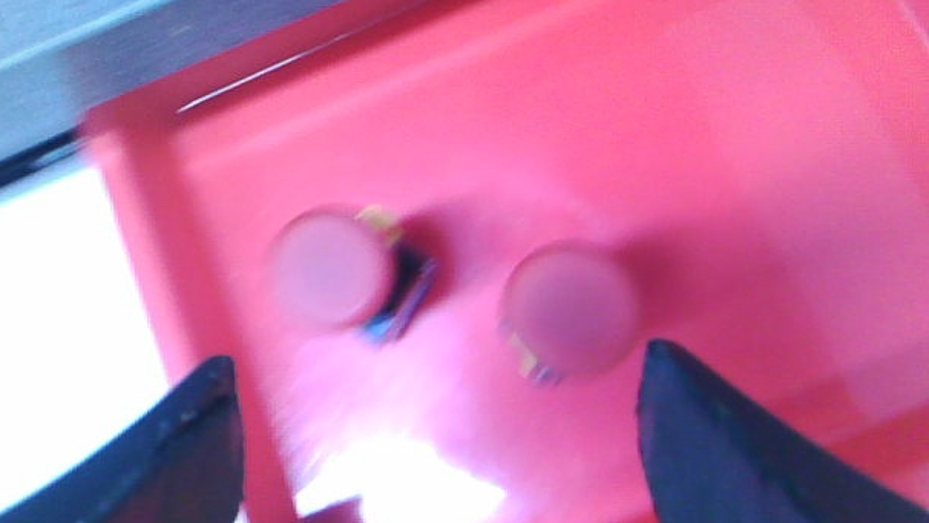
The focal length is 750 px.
How much lateral travel brings the tool tip in line with the red tray seen at (686,88), in inches?

I'd say 3.6 inches right.

Up or down, going by the wrist camera, to point the end effector at the red tray seen at (686,88)?

Looks like up.

Quick check: fingertips to the red tray seen at (686,88), along the approach axis, how far, in inches?

About 6.9 inches, forward only.

